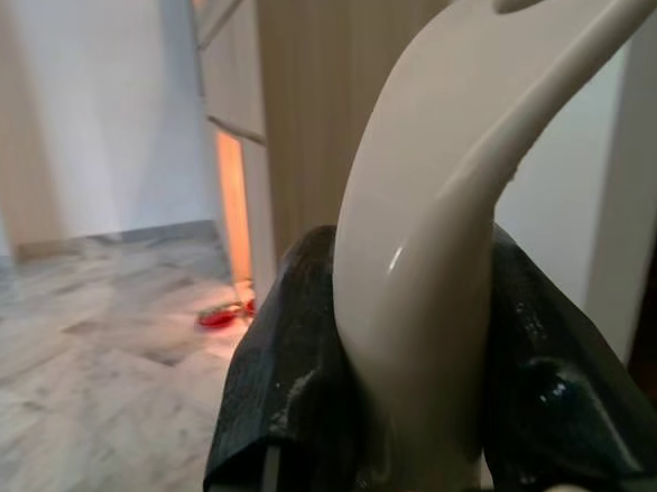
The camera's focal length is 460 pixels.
In this image, the depth of the surface at (591, 259) is roughly 82.6 centimeters.
As for the surface at (460, 423) and the surface at (267, 17), the farther away is the surface at (267, 17).
The distance from the camera to the surface at (341, 9) comes out to 91.0 centimeters.
